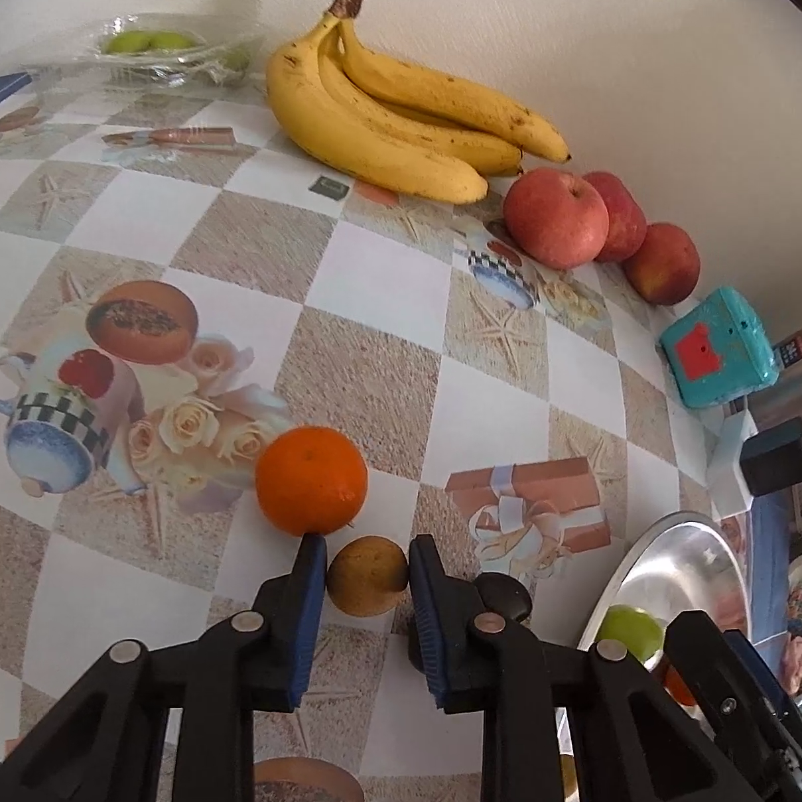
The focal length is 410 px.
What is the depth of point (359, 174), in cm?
20.6
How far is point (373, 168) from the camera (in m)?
0.199
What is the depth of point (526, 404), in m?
0.190
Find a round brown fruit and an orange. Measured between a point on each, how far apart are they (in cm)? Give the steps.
Round brown fruit: pixel (368, 573), depth ~ 12.1 cm
Orange: pixel (313, 471), depth ~ 12.0 cm
Offset across the image ~ 3.6 cm
Depth offset = 12.1 - 12.0 = 0.1 cm
Straight-line distance = sqrt(offset across the image**2 + depth offset**2) = sqrt(3.6**2 + 0.1**2) = 3.6 cm
